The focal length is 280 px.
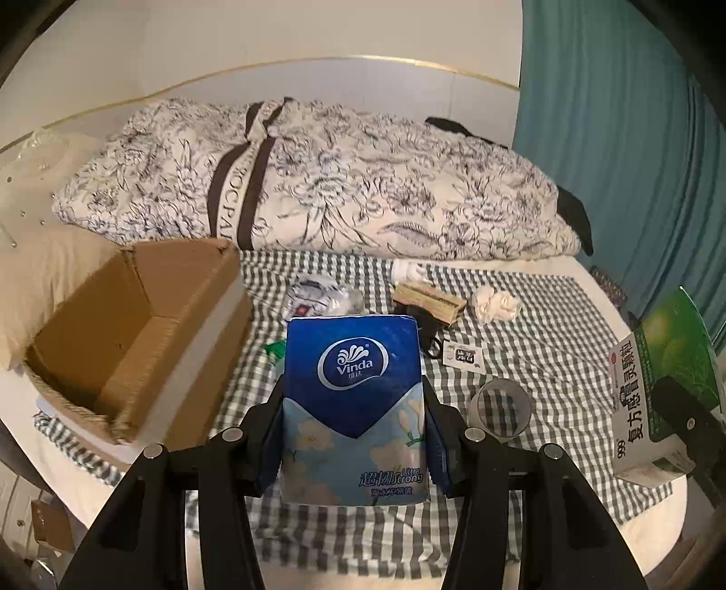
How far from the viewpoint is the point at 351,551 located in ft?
0.608

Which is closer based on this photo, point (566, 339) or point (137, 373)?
point (137, 373)

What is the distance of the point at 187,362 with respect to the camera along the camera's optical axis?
222 mm

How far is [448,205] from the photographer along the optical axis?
0.585 metres

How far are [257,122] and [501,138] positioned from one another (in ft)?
3.549

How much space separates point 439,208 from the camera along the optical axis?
58.1 cm

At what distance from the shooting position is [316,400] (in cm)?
10.0

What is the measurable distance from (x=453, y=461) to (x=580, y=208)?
3.523ft

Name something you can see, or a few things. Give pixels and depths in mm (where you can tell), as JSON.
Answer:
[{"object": "cream scrunchie", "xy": [494, 306], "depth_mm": 437}, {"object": "clear tape roll", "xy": [499, 408]}, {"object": "checked cloth", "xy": [536, 363], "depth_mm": 378}, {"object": "wooden brush", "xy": [429, 309], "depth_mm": 418}, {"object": "open cardboard box", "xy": [132, 331], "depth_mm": 364}, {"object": "floral duvet", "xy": [317, 181], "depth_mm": 571}]

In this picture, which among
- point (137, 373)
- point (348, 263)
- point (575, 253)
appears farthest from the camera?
point (575, 253)

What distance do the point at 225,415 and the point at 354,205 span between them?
0.461 metres

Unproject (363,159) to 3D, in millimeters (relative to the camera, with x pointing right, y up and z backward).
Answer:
(25, 365, -602)

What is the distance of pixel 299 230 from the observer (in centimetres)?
54.7

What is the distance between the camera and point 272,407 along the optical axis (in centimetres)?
9.3

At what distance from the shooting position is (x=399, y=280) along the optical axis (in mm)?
509

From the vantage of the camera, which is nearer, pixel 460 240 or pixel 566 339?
pixel 566 339

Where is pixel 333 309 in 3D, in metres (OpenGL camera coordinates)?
(-0.024, 0.001, -0.356)

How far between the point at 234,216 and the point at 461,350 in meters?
0.518
